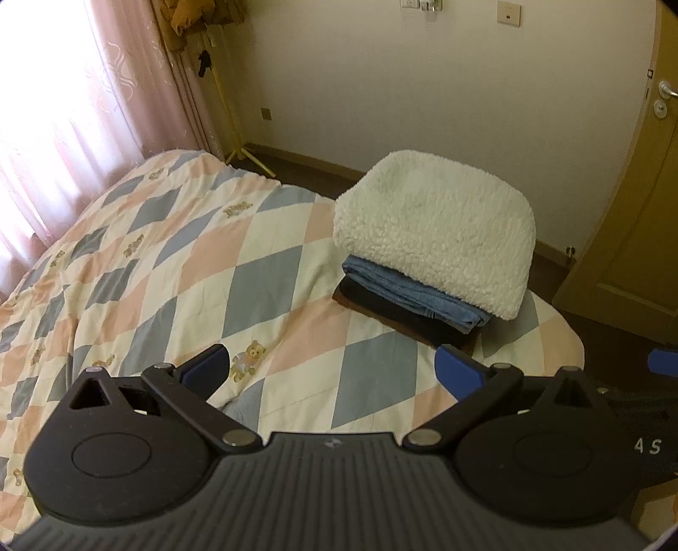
So how far away from us is the yellow stand in this picture in cm? Leave out the unit.
Answer: 193.6
What's the distance from my viewpoint to the surface at [135, 190] in cm? Leave out the unit.
Answer: 93.7
Give the pixel coordinates of the white fleece garment.
Answer: [432, 229]
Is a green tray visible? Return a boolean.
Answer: false
